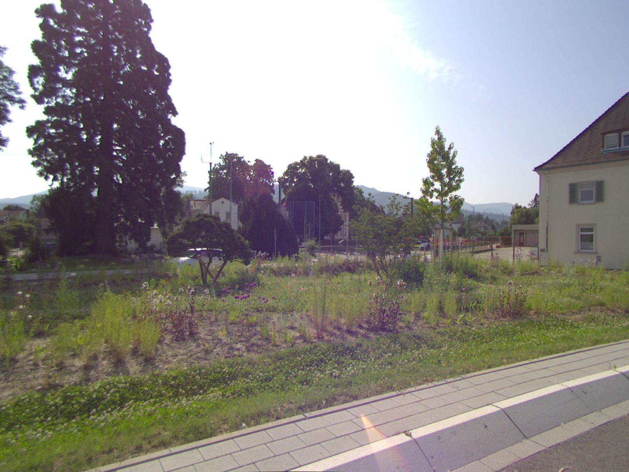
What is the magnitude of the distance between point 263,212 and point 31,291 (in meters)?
33.3

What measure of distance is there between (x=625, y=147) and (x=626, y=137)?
14.6 feet

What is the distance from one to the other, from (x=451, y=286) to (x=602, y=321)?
9.55 feet

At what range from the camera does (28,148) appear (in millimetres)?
31571

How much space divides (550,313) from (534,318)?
741mm

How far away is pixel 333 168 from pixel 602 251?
173 ft

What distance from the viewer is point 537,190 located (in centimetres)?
3668

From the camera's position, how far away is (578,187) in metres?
34.6

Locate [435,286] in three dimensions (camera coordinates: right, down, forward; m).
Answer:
(2.64, 1.06, 8.63)

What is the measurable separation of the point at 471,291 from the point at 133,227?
3088 cm

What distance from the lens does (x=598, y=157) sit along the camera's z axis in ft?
109

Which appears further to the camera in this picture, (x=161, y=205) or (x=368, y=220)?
(x=161, y=205)

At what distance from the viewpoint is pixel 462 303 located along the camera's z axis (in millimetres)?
8607

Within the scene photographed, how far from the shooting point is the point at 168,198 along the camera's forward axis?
36960 millimetres

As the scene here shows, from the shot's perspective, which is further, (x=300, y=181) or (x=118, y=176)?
(x=300, y=181)

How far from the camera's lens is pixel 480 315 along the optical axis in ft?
24.8

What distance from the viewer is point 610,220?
1290 inches

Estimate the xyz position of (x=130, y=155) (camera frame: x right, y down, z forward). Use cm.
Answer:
(-1577, -660, 3245)

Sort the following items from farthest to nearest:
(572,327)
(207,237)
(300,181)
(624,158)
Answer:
(300,181) > (624,158) > (207,237) > (572,327)

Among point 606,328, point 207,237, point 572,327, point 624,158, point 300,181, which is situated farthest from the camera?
point 300,181

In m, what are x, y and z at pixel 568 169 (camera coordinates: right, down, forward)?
(22.17, -5.58, 34.94)

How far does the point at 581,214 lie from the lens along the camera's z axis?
1347 inches

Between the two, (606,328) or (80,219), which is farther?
(80,219)
